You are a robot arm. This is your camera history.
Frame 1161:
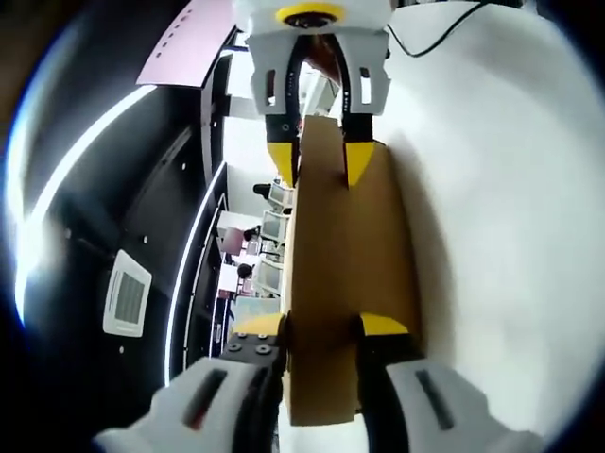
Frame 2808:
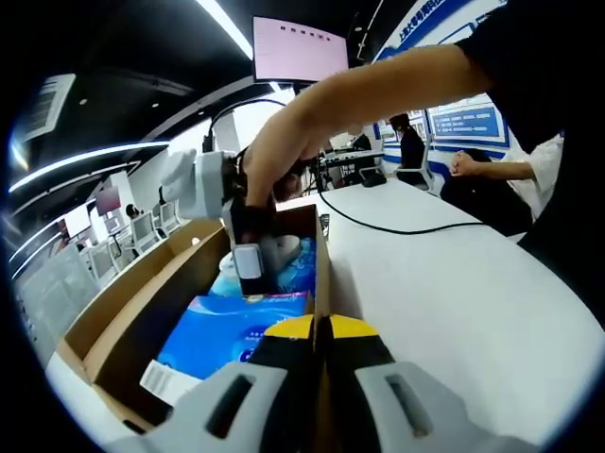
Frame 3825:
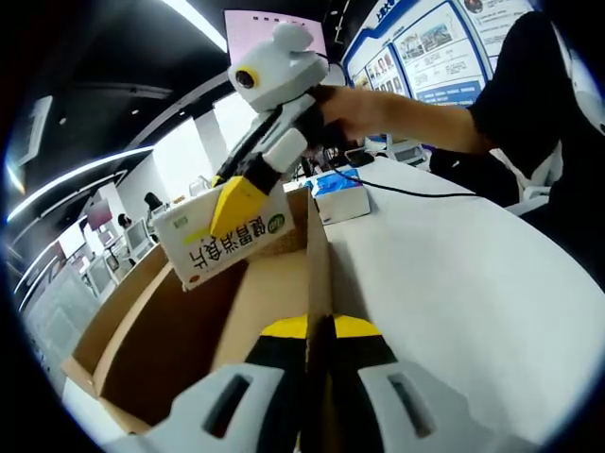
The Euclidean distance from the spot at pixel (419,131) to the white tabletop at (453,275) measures 18.1 cm.
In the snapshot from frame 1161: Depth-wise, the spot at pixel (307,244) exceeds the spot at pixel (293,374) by 4.5 cm.
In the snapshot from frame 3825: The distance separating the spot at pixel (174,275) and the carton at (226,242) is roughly 9.9 cm.
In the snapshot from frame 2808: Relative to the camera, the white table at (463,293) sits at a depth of 17.1 cm.
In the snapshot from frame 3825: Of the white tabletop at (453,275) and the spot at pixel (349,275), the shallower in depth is the white tabletop at (453,275).
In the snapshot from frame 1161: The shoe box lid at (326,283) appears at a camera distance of 13.3 cm.
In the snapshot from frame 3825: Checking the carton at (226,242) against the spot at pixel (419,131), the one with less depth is the carton at (226,242).
